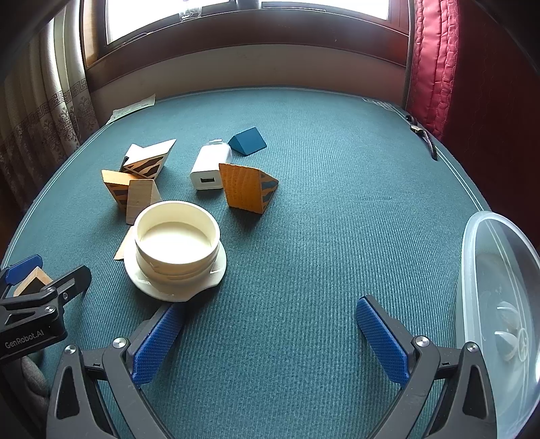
is the surface at x=346, y=183 nearer to camera compared to the surface at x=331, y=285
(Y/N)

N.

Would you say the surface at x=337, y=244 or the surface at x=382, y=301 is farther from the camera?

surface at x=337, y=244

Between the surface at x=356, y=117 and the surface at x=173, y=302, what's closest to the camera?

surface at x=173, y=302

how about the surface at x=284, y=339, is it farther than 3 in from the camera
(Y/N)

Y.

